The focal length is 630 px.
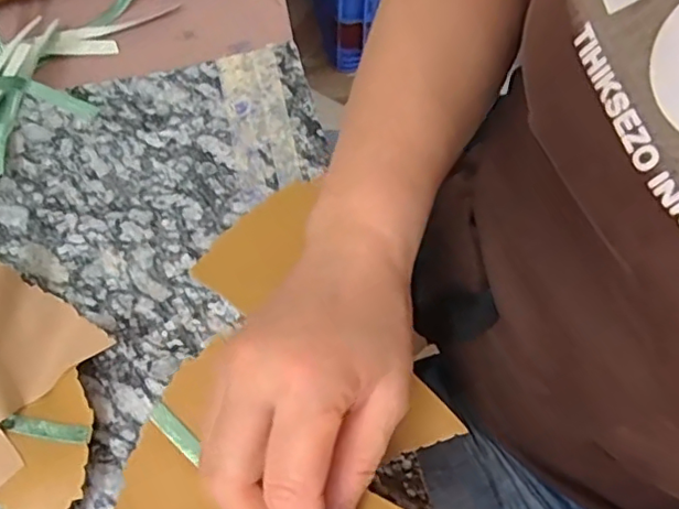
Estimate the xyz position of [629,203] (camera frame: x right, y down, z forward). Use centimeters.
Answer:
(10.2, -1.7, 23.6)

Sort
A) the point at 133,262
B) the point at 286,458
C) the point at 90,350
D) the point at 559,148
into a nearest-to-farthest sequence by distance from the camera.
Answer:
the point at 286,458 < the point at 559,148 < the point at 90,350 < the point at 133,262

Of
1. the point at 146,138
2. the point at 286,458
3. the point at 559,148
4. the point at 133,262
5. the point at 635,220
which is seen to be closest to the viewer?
the point at 286,458

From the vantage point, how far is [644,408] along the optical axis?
0.886 feet

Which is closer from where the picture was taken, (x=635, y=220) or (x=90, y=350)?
(x=635, y=220)

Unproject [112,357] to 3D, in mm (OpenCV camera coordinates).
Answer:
(-123, 56, 327)

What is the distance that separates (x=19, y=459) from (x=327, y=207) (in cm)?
18.9

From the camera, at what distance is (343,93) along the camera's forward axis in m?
1.39

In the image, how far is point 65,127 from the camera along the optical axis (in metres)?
0.40

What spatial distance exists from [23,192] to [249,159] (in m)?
0.14

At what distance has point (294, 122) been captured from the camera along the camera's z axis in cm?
40.5

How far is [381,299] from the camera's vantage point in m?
0.25

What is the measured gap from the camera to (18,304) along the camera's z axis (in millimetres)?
320

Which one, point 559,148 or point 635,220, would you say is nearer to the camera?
point 635,220

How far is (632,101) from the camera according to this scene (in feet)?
0.75

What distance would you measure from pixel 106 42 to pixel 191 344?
24.5 cm

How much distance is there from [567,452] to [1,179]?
1.229 feet

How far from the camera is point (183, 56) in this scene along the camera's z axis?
0.45 m

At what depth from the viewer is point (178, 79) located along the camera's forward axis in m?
0.42

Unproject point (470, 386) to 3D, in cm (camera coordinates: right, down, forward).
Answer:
(8.2, 8.6, 41.0)

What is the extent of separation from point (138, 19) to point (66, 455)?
318 millimetres

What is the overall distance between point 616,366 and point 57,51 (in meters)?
0.41
